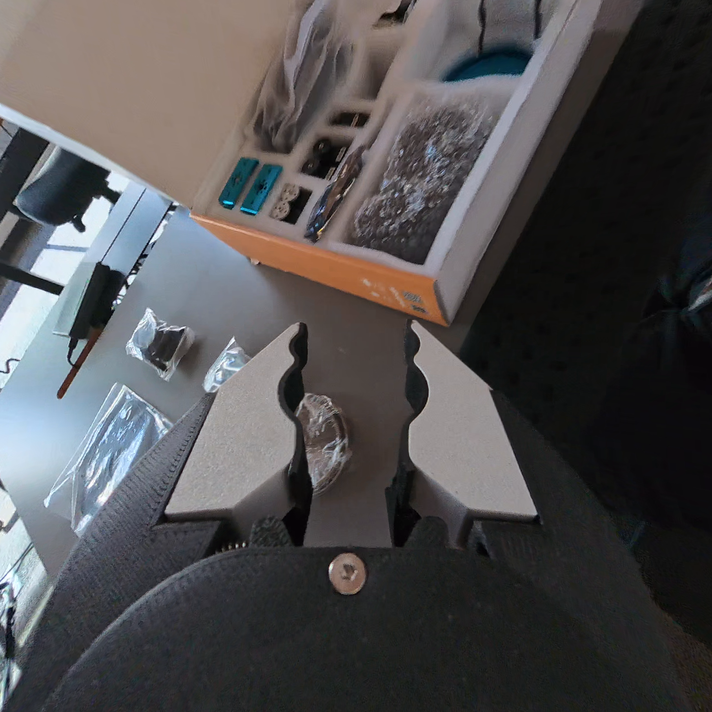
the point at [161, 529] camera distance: 6.1 centimeters
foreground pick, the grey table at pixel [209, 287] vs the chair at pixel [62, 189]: the grey table
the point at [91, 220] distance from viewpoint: 201.7 centimeters
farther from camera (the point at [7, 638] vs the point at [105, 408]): the point at [7, 638]
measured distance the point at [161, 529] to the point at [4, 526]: 242.5 centimeters
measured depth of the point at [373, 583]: 4.9 centimeters
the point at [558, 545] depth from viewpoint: 5.7 centimeters
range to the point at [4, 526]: 158.4 centimeters
